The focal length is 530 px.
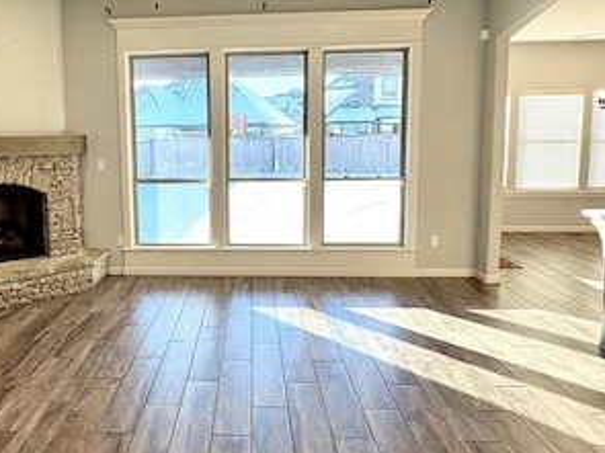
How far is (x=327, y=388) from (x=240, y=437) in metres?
0.74

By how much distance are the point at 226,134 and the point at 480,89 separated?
258cm

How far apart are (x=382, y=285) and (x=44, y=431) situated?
3.56m

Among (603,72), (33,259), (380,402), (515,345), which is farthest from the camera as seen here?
(603,72)

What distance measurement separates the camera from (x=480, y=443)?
9.52ft

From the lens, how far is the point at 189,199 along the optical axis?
5.59 meters

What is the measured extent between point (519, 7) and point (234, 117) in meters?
2.74

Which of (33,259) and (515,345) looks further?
(33,259)

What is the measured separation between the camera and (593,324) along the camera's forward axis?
4746mm

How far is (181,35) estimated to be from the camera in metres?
5.14

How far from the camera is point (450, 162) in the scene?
5.67 m

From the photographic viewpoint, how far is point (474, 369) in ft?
12.3

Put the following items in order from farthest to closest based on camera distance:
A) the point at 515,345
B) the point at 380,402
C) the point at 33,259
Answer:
the point at 33,259, the point at 515,345, the point at 380,402

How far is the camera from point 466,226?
19.1ft

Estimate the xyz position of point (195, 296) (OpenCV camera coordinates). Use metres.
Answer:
(-1.06, 0.65, 4.95)

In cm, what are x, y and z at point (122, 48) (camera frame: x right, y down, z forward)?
(-190, -186, 513)

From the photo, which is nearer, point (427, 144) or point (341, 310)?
point (341, 310)

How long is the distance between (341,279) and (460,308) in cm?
122

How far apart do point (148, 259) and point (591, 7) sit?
17.2 ft

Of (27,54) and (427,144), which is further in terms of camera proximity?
(427,144)

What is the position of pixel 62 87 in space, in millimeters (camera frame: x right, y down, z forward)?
(-2549, -1477, 5123)

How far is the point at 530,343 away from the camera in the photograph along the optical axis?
4.26 meters

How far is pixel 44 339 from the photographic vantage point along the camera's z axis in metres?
3.81
